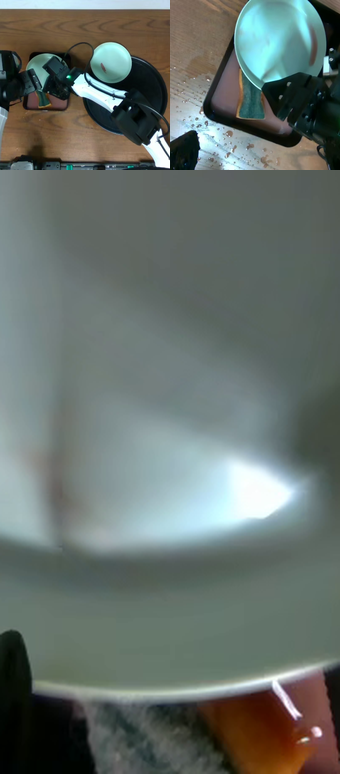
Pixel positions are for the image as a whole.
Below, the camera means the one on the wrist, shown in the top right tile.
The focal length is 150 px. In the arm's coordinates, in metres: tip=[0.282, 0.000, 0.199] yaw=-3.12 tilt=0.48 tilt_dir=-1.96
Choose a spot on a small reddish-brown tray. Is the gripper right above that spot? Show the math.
Small reddish-brown tray: pixel (225, 94)
Where the gripper would land: (239, 100)
Error right in the image ~ -0.027 m
Error up in the image ~ 0.011 m
Image right, in the arm's axes = (cos(yaw), sin(yaw)) = (cos(-3.12), sin(-3.12)) = (-1.000, -0.022)
Image up, in the arm's axes = (-sin(yaw), cos(yaw)) = (0.022, -1.000)
Move = error right * image right + error up * image up = -0.027 * (-1.000, -0.022) + 0.011 * (0.022, -1.000) = (0.027, -0.010) m
Goal = tip + move = (0.282, 0.000) + (0.027, -0.010) = (0.309, -0.010) m
Distance to move = sqrt(0.027**2 + (-0.010)**2) = 0.029 m
Lined up (within 0.02 m)? 0.029 >= 0.02, so no
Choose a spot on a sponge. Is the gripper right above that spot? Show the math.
Sponge: pixel (250, 102)
Where the gripper would land: (239, 100)
Error right in the image ~ 0.019 m
Error up in the image ~ -0.002 m
Image right, in the arm's axes = (cos(yaw), sin(yaw)) = (cos(-3.12), sin(-3.12)) = (-1.000, -0.022)
Image up, in the arm's axes = (-sin(yaw), cos(yaw)) = (0.022, -1.000)
Move = error right * image right + error up * image up = 0.019 * (-1.000, -0.022) + (-0.002) * (0.022, -1.000) = (-0.019, 0.002) m
Goal = tip + move = (0.282, 0.000) + (-0.019, 0.002) = (0.263, 0.002) m
Distance to move = sqrt((-0.019)**2 + 0.002**2) = 0.019 m
Lined up (within 0.02 m)? 0.019 < 0.02, so yes
